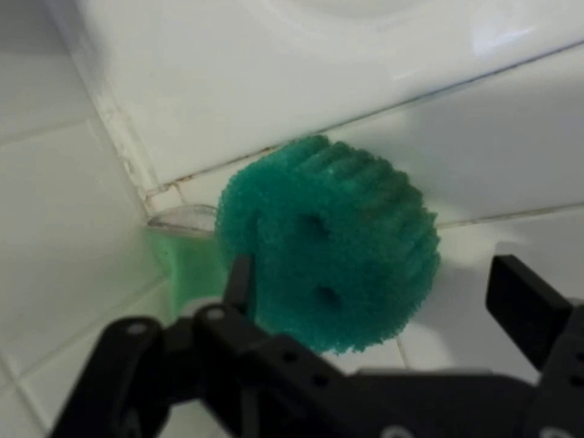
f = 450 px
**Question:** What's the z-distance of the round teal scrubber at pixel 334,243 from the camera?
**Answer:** Close to 17.6 cm.

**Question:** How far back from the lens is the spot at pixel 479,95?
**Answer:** 16.7 cm, roughly.

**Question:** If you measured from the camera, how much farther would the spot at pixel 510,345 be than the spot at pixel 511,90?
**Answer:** Depth difference is 3.7 cm.

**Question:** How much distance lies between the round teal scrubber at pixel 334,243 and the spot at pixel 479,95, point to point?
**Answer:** The distance is about 7.8 cm.

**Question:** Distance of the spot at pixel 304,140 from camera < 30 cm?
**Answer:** yes

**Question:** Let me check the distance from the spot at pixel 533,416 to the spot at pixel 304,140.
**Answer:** ~14.8 cm

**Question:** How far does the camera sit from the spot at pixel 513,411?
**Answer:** About 8.5 cm from the camera.

